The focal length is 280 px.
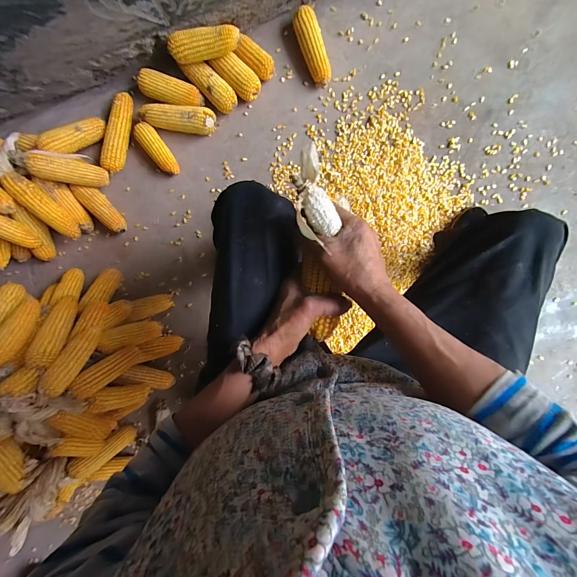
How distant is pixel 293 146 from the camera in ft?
2.54

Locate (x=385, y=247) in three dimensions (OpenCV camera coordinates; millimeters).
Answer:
(268, -112, 764)

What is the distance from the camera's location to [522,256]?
0.34 metres

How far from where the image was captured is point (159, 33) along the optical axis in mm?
664

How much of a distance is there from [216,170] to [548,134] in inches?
35.87

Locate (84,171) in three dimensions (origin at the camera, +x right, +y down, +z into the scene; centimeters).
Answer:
(-54.5, -31.2, 74.3)

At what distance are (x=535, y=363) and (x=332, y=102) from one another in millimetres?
946

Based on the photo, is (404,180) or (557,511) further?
(404,180)

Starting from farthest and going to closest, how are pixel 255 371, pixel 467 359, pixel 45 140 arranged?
1. pixel 45 140
2. pixel 255 371
3. pixel 467 359

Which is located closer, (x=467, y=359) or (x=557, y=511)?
(x=557, y=511)

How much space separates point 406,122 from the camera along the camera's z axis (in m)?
0.75

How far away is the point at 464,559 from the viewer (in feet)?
0.32

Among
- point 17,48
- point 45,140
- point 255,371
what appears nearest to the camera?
point 255,371

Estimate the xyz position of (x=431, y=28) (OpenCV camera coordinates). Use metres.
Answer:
(0.380, -0.689, 0.738)

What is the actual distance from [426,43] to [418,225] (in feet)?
1.57

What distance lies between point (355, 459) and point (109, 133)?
0.94 metres

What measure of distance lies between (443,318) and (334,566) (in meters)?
0.33

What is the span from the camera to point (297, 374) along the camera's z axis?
0.34 m

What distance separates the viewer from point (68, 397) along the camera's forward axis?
23.62 inches

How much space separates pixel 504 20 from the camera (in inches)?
28.66

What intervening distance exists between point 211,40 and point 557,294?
3.744 ft

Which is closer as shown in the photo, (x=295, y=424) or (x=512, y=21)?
(x=295, y=424)

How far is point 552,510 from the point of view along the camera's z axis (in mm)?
118
